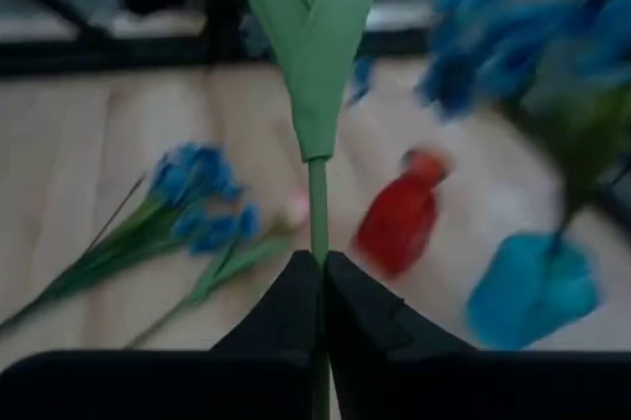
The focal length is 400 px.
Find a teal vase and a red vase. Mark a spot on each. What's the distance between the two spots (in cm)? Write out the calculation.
Teal vase: pixel (535, 294), depth ≈ 27.4 cm
Red vase: pixel (393, 235), depth ≈ 33.1 cm
Offset across the image ≈ 9.0 cm
Depth offset = 33.1 - 27.4 = 5.7 cm
Straight-line distance = √(offset across the image² + depth offset²) = √(9.0² + 5.7²) = 10.7 cm
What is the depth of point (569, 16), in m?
0.162
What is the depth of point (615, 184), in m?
0.449
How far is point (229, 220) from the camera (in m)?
0.363
